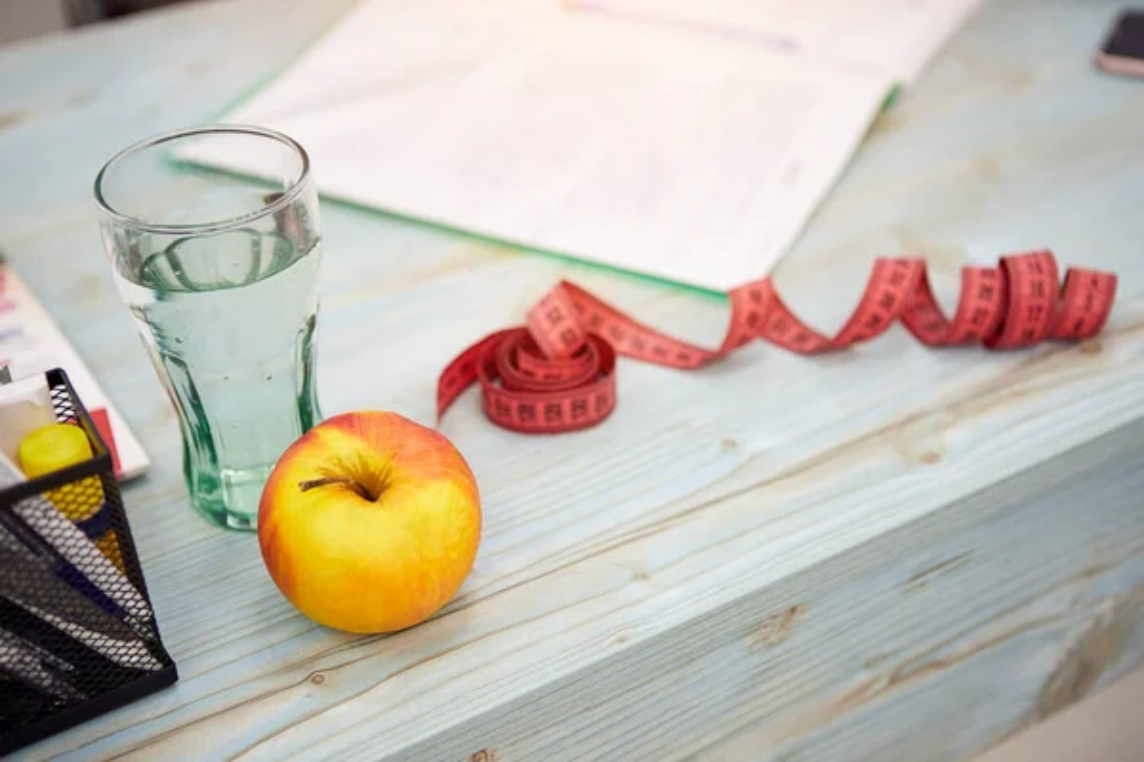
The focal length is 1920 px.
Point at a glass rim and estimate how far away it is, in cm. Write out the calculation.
Pixel: (206, 225)
Edge pixels: (94, 193), (309, 166)
Size in the image = √((309 - 94)² + (193 - 166)²) = 217 px
Actual size ≈ 7.7 cm
Distance = focal length × actual size / size in the image = 1920 × 7.7 / 217 = 68.1 cm
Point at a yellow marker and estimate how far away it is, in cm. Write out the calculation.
Pixel: (73, 494)
Edge pixels: (40, 427), (121, 568)
Size in the image = √((121 - 40)² + (568 - 427)²) = 163 px
Actual size ≈ 5.3 cm
Distance = focal length × actual size / size in the image = 1920 × 5.3 / 163 = 62.4 cm
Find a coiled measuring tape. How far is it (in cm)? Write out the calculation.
Pixel: (597, 332)
Edge pixels: (437, 383), (1112, 286)
Size in the image = √((1112 - 437)² + (383 - 286)²) = 682 px
Actual size ≈ 29.1 cm
Distance = focal length × actual size / size in the image = 1920 × 29.1 / 682 = 81.9 cm
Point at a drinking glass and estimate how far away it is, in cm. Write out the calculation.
Pixel: (222, 298)
Edge pixels: (199, 130), (252, 526)
Size in the image = √((252 - 199)² + (526 - 130)²) = 400 px
Actual size ≈ 14.8 cm
Distance = focal length × actual size / size in the image = 1920 × 14.8 / 400 = 71.0 cm
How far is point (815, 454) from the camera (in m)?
0.761
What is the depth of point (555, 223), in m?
0.919
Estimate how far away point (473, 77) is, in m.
1.053
